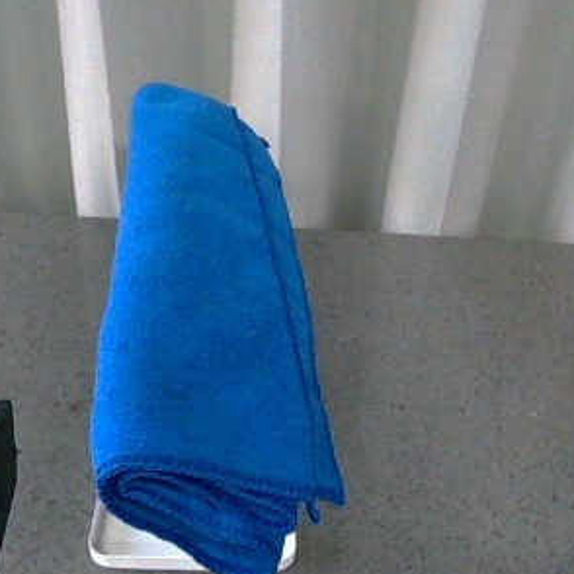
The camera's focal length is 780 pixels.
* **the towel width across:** 9.7 centimetres
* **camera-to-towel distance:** 33.6 centimetres
